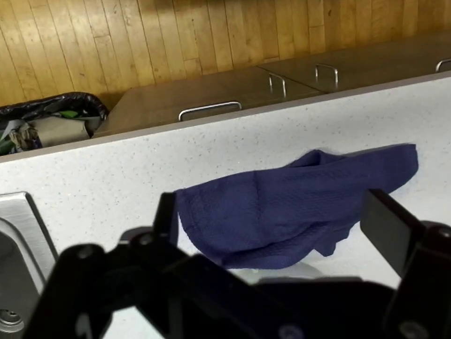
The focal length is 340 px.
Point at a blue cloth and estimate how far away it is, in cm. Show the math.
Pixel: (278, 206)
Endpoints: (191, 241), (414, 175)
Size in pixels = √((414 - 191)² + (241 - 175)²) = 233 px
Physical size ≈ 31.9 cm
Depth = focal length · physical size / size in pixels = 340 · 31.9 / 233 = 46.5 cm
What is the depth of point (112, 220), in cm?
48.1
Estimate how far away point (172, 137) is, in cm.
44.5
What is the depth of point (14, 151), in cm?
88.8
